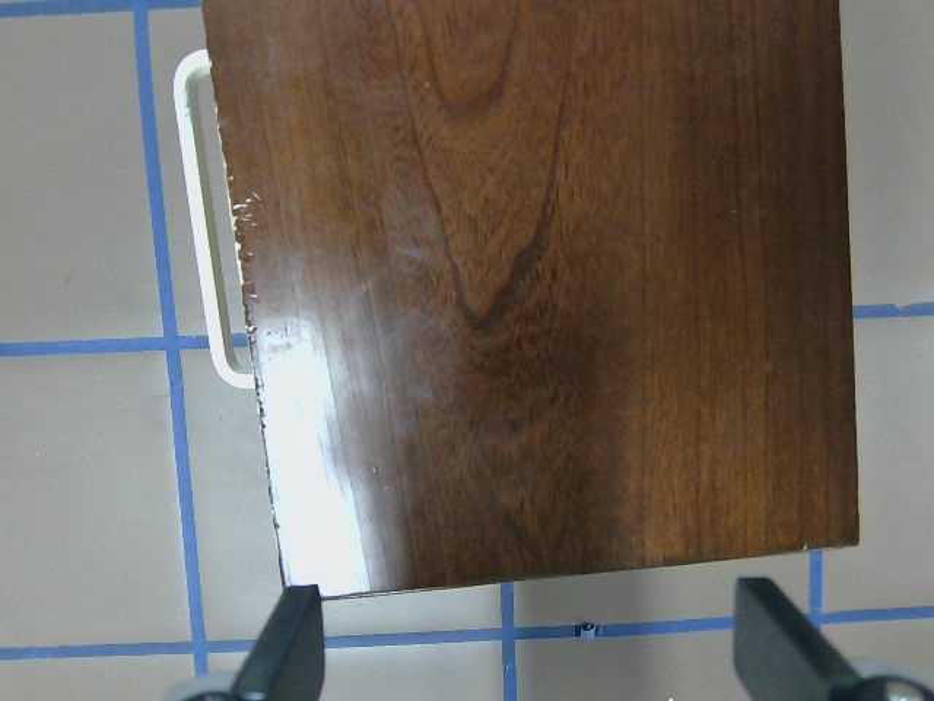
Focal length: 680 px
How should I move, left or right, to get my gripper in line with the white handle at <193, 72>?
left

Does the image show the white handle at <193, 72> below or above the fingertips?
above

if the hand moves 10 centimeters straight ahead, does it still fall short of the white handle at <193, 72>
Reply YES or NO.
YES

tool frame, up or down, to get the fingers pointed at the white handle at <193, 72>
up

